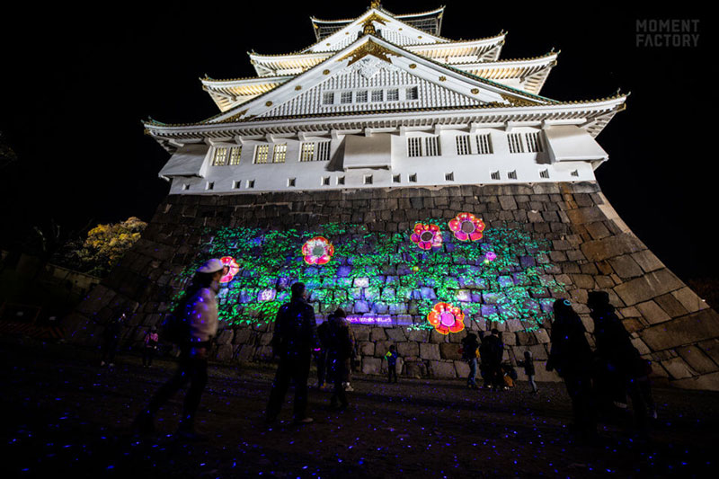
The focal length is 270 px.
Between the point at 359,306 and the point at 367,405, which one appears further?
the point at 359,306

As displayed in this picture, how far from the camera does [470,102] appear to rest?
40.0 ft

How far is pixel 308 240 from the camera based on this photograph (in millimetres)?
10992

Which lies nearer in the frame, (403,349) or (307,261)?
(403,349)

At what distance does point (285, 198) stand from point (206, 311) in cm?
1011

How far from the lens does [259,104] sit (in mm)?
13133

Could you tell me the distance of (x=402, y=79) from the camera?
44.6 ft

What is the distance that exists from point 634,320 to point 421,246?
22.1 feet

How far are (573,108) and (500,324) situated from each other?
913 cm

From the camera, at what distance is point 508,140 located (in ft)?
39.1

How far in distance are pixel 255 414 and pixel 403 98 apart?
44.5 feet

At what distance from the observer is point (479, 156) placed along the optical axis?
11.8 metres

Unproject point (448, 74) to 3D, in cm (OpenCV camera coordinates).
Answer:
(418, -773, 1281)

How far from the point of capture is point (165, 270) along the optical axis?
1077cm

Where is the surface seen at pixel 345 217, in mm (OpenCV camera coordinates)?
(-581, -937, 11430)

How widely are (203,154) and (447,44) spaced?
52.4ft

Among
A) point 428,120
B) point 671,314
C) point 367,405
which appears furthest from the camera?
point 428,120

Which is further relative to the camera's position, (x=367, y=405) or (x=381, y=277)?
(x=381, y=277)

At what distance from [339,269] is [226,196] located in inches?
259

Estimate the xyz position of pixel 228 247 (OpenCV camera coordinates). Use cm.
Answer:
(-535, 33, 1121)

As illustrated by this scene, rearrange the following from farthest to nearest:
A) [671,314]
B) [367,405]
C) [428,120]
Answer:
[428,120] > [671,314] > [367,405]

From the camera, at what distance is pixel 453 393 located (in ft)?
19.8

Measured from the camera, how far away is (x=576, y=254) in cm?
977
